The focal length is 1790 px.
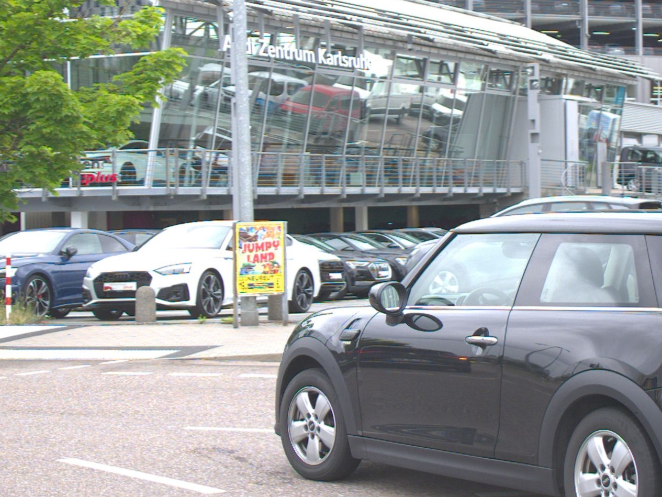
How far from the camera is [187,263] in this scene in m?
24.4

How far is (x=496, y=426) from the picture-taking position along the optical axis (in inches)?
323

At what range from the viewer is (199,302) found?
79.5ft

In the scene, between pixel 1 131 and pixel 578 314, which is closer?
pixel 578 314

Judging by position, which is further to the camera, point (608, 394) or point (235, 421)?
point (235, 421)

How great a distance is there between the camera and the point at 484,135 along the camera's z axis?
6455cm

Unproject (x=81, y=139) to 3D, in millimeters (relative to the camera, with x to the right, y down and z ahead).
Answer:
(-3092, -1349, 22141)

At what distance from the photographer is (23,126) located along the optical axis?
23.1m

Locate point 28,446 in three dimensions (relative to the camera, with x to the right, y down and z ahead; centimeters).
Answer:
(-192, 125, 1137)

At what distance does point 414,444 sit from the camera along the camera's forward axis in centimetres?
876

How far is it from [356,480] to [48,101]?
1332cm

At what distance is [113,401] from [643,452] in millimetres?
7518

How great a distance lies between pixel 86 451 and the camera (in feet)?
36.7

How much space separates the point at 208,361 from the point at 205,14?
86.7 ft

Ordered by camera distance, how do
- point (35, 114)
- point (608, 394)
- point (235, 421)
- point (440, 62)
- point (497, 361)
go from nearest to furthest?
point (608, 394) → point (497, 361) → point (235, 421) → point (35, 114) → point (440, 62)

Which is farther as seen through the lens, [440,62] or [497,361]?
[440,62]

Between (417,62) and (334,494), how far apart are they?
47.3 meters

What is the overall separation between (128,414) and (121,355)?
19.4 ft

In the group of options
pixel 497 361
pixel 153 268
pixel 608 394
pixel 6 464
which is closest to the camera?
pixel 608 394

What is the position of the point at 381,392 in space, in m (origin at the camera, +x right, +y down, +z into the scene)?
(0.26, 0.72, 9.10)

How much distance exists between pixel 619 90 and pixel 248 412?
60.3 meters

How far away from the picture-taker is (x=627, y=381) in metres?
7.21

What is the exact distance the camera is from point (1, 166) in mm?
22277
